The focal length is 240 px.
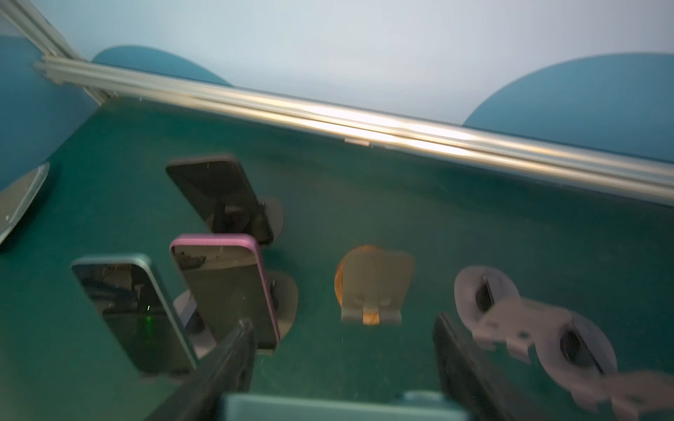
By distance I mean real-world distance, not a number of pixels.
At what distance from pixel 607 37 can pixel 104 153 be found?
757 millimetres

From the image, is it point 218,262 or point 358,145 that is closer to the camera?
point 218,262

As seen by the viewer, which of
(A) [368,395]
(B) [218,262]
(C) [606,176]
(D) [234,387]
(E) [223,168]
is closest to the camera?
(D) [234,387]

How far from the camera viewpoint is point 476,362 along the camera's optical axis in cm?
6.8

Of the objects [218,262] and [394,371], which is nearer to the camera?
[218,262]

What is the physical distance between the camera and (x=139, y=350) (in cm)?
24.4

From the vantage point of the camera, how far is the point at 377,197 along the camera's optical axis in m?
0.385

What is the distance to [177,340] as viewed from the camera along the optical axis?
0.236m

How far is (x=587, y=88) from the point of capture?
26.9 centimetres

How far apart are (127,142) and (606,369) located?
2.616 feet

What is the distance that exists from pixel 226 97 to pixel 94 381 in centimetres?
39.0

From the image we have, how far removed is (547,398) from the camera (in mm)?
259

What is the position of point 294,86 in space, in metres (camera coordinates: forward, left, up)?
(0.392, 0.073, 0.168)

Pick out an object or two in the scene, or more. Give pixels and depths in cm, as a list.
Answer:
- phone [328,408]: 5.6 cm

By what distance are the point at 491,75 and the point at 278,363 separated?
0.417 m

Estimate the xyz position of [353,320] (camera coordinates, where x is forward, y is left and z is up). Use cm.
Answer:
(30.3, -1.9, -15.1)

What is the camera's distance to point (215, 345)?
0.294 metres

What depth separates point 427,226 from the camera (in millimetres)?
358
